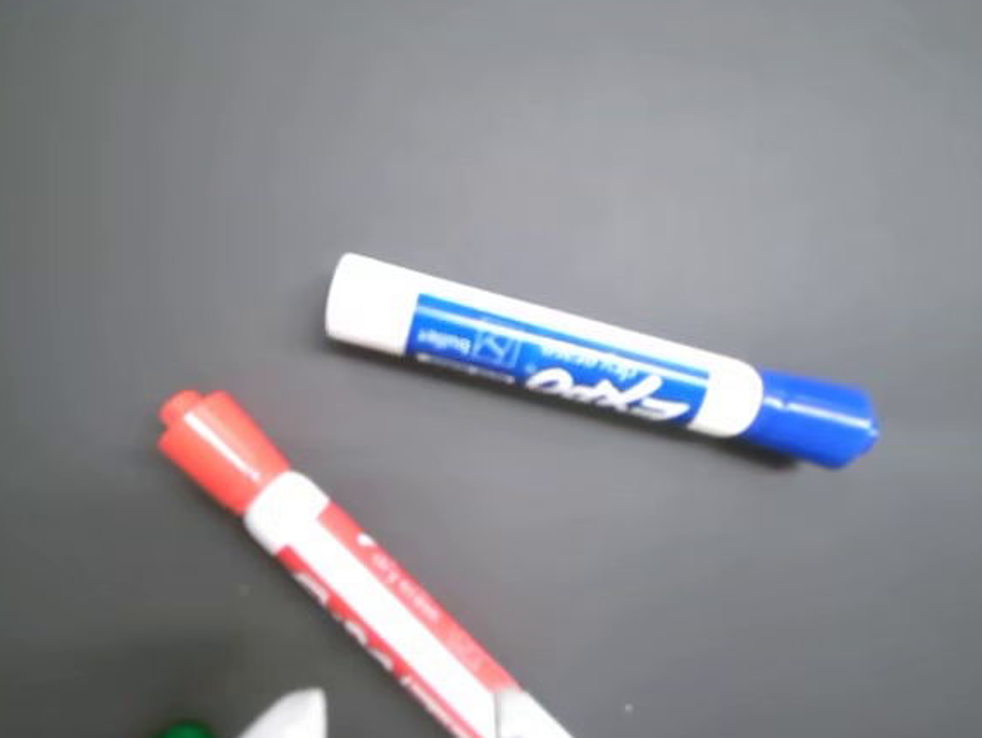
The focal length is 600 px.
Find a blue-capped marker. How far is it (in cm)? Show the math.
Pixel: (386, 307)
Edges: (329, 292), (876, 439)
Apparent span = √((876 − 329)² + (439 − 292)²) = 566 px
Real span ≈ 11.8 cm
Distance = focal length × real span / apparent span = 600 × 11.8 / 566 = 12.5 cm
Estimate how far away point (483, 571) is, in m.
0.146
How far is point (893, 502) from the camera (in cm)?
14.3
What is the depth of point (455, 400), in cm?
14.3
